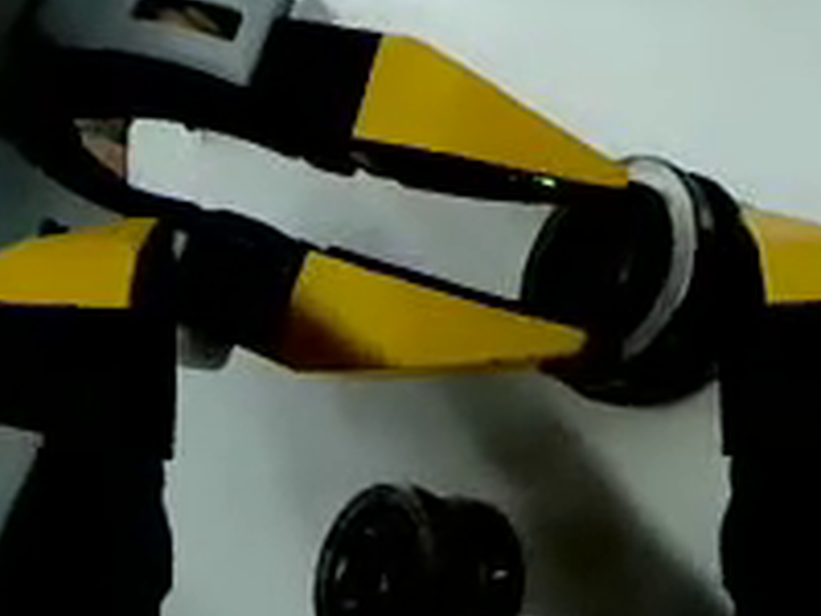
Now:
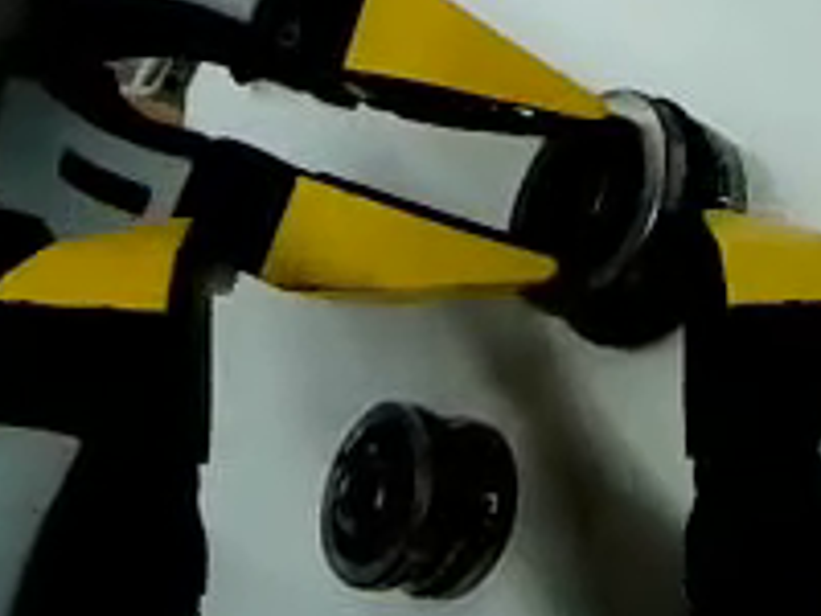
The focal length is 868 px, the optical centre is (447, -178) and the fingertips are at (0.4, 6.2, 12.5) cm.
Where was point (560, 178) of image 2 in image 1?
[577, 247]
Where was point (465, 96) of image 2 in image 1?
[482, 165]
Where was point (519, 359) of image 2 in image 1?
[525, 439]
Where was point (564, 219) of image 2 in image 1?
[588, 290]
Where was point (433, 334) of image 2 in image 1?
[429, 413]
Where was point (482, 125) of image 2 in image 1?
[495, 194]
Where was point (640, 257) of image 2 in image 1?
[674, 324]
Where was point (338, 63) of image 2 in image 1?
[345, 131]
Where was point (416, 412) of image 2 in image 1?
[414, 492]
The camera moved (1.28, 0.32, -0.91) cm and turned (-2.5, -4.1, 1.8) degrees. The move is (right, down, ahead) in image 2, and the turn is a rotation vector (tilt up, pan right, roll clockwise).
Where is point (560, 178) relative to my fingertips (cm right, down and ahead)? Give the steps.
In image 1: (577, 247)
Lens distortion: significant, but it mostly cancels in the depth
Without the rotation = (577, 247) rotated by (2.5, 4.1, -1.8) degrees = (651, 201)
Disparity in x = 651 − 560 = 91 px
Pixels from centre = 651 − 447 = 204 px
Depth = (focal length × move right − pixels from centre × move ahead) / disparity = (868 × 1.28 − 204 × (-0.91)) / 91 = (1111.04 − (-185.64)) / 91 = 1296.68 / 91 = 14.2 cm
Right of the camera ≈ 2.0 cm
Down from the camera ≈ 6.3 cm
From the fingertips = (right, down, depth) − fingertips = (2.0, 6.3, 14.2) − (0.4, 6.2, 12.5) = (1.6, 0.1, 1.7) cm
Is that point where the fingertips would close? no
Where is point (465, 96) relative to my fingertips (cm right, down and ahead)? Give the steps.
In image 1: (482, 165)
Lens distortion: significant, but it mostly cancels in the depth
Without the rotation = (482, 165) rotated by (2.5, 4.1, -1.8) degrees = (554, 122)
Disparity in x = 554 − 465 = 89 px
Pixels from centre = 554 − 447 = 107 px
Depth = (focal length × move right − pixels from centre × move ahead) / disparity = (868 × 1.28 − 107 × (-0.91)) / 89 = (1111.04 − (-97.37)) / 89 = 1208.41 / 89 = 13.6 cm
Right of the camera = (x − centre x) × depth / focal length = (465 − 447) × 13.6 / 868 = 0.3 cm
Down from the camera = (y − centre y) × depth / focal length = (96 − (-178)) × 13.6 / 868 = 4.3 cm
From the fingertips = (right, down, depth) − fingertips = (0.3, 4.3, 13.6) − (0.4, 6.2, 12.5) = (-0.1, -1.9, 1.1) cm
Is that point where the fingertips would close? maybe
